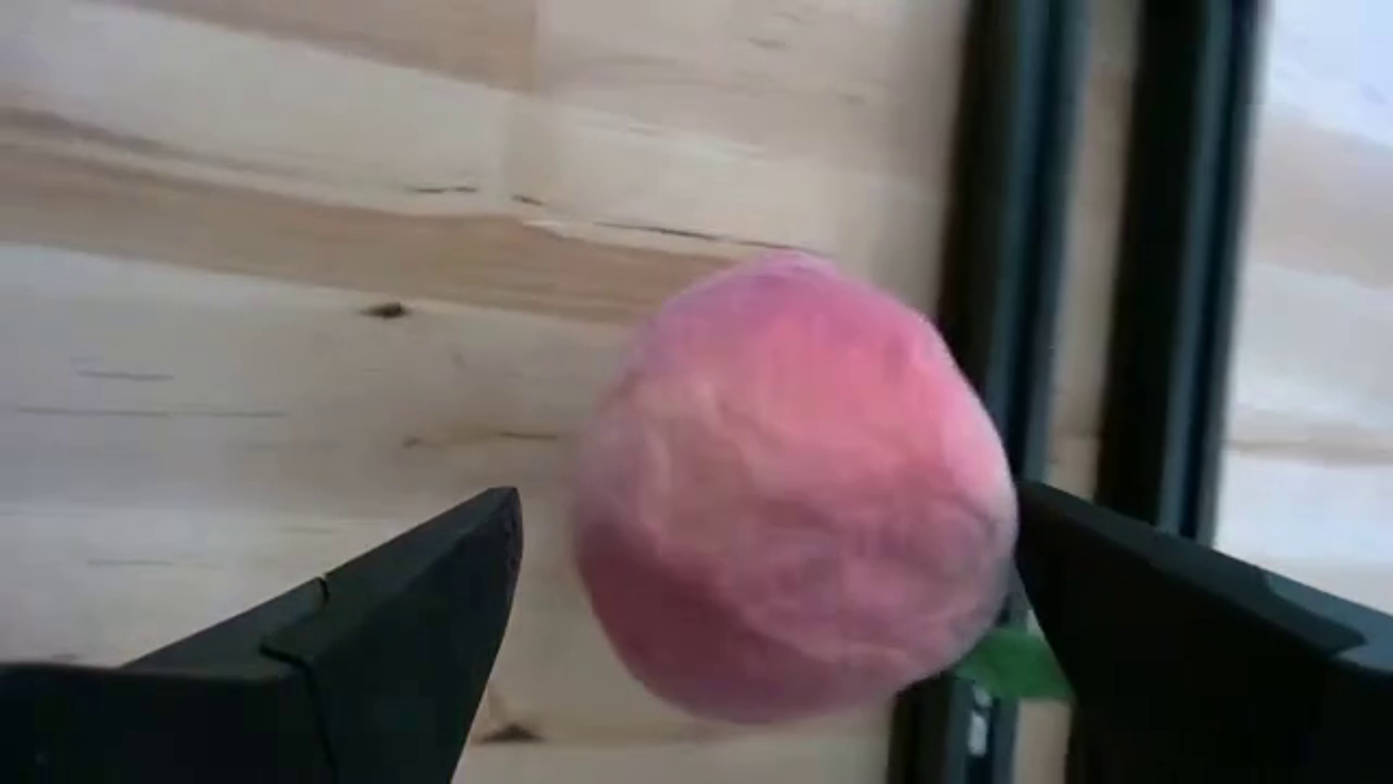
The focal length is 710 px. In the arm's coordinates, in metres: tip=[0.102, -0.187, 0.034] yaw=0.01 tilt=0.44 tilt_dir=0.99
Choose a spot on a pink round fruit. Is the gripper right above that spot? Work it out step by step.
Pink round fruit: pixel (789, 491)
Spot straight below the gripper: (778, 511)
Gap right in the picture ≈ -0.007 m
Gap up in the picture ≈ 0.007 m
Picture right, in the arm's axes = (cos(yaw), sin(yaw)) = (cos(0.01), sin(0.01)) = (1.000, 0.010)
Picture up, in the arm's axes = (-sin(yaw), cos(yaw)) = (-0.010, 1.000)
Move = gap right × picture right + gap up × picture up = -0.007 × (1.000, 0.010) + 0.007 × (-0.010, 1.000) = (-0.007, 0.007) m
Target = tip + move = (0.102, -0.187) + (-0.007, 0.007) = (0.095, -0.180) m
Length of the move = √((-0.007)² + 0.007²) = 0.010 m
Lined up (within 0.02 m)? 0.010 < 0.02, so yes
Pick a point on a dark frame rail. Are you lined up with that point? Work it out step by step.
Dark frame rail: pixel (1132, 260)
Spot straight below the gripper: (778, 511)
Gap right in the picture ≈ 0.121 m
Gap up in the picture ≈ 0.054 m
Picture right, in the arm's axes = (cos(yaw), sin(yaw)) = (cos(0.01), sin(0.01)) = (1.000, 0.010)
Picture up, in the arm's axes = (-sin(yaw), cos(yaw)) = (-0.010, 1.000)
Move = gap right × picture right + gap up × picture up = 0.121 × (1.000, 0.010) + 0.054 × (-0.010, 1.000) = (0.120, 0.055) m
Target = tip + move = (0.102, -0.187) + (0.120, 0.055) = (0.222, -0.132) m
Length of the move = √(0.120² + 0.055²) = 0.132 m
Lined up (within 0.02 m)? 0.132 ≥ 0.02, so no
